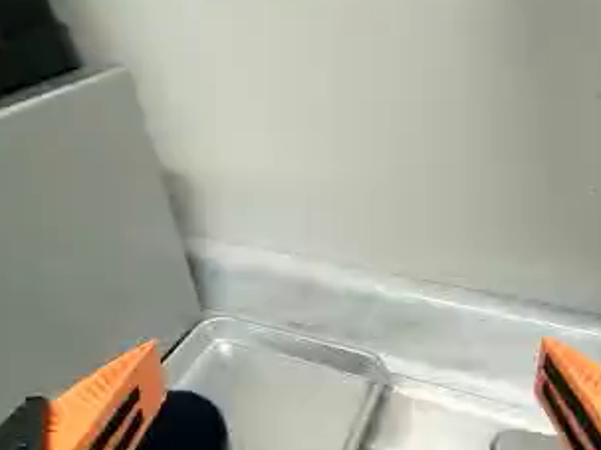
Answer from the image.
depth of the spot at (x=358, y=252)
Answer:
around 0.509 m
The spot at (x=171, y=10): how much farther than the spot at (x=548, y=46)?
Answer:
around 0.128 m
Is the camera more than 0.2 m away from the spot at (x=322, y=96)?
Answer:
yes
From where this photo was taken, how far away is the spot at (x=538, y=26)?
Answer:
around 0.331 m
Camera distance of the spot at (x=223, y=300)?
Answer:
around 0.597 m
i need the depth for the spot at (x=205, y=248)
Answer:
around 0.588 m
